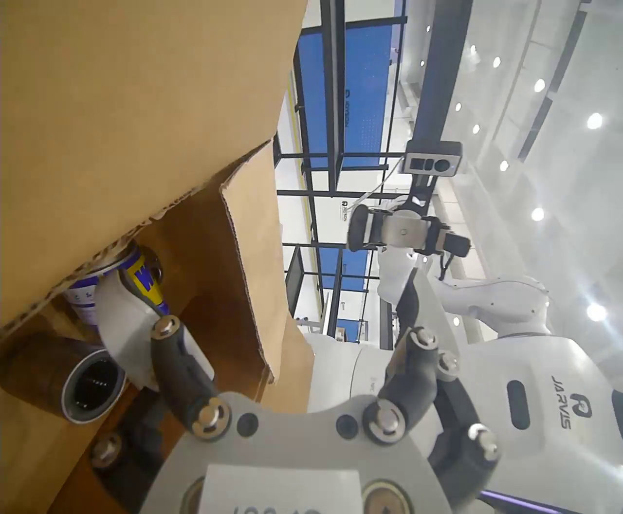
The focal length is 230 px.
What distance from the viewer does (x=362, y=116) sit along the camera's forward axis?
99.20 inches

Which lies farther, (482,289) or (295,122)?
(295,122)

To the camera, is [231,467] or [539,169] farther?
[539,169]

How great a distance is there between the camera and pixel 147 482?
2.41 inches

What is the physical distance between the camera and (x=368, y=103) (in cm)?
241.9

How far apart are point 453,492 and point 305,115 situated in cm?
316.8

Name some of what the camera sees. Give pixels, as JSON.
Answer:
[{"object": "can", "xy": [141, 280]}]

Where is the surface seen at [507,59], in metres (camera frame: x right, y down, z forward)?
(4.051, -3.883, 3.991)

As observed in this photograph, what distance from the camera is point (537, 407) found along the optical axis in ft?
0.980

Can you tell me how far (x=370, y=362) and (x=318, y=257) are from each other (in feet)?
9.988

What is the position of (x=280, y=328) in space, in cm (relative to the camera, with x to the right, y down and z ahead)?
(-1.9, 7.4, 25.7)

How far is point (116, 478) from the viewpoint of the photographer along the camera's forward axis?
0.061 m

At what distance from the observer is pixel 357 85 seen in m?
2.329

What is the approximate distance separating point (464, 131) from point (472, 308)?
20.940 ft

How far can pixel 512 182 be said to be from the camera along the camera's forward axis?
4964 millimetres

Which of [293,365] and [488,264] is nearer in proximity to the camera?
[293,365]

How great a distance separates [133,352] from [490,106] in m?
6.911

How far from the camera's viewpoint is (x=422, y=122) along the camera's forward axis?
83.6 cm
